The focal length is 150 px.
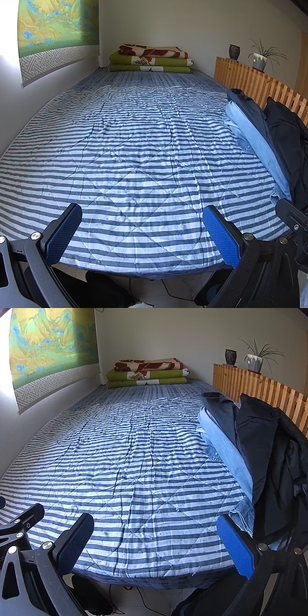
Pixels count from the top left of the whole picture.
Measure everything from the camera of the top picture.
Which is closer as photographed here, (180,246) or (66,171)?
(180,246)

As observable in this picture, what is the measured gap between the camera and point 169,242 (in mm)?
243

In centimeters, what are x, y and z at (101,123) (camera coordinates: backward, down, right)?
(-54.9, -12.2, -20.9)

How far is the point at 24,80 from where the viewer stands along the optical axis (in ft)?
1.496

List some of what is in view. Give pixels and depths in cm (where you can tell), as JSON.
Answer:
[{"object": "wall hanging", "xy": [57, 36]}, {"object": "striped quilt", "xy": [130, 142], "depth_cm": 46.7}, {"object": "plant", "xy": [260, 59]}, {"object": "wooden slatted rail", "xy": [260, 88]}]

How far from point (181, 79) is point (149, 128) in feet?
2.842

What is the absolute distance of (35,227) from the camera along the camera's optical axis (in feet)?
0.750

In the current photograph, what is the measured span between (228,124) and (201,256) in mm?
518

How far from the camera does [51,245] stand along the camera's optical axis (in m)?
0.056

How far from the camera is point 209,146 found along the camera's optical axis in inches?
18.48

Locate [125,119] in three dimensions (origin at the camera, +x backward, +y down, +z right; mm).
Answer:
(-573, -139, -112)

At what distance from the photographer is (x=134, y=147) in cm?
44.8

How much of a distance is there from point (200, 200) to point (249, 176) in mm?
197

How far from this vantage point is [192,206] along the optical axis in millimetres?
306

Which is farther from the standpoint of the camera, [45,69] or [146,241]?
[45,69]

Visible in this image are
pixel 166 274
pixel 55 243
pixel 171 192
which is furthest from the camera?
pixel 171 192

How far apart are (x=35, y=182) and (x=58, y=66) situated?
84.3 cm

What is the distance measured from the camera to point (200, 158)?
422 mm
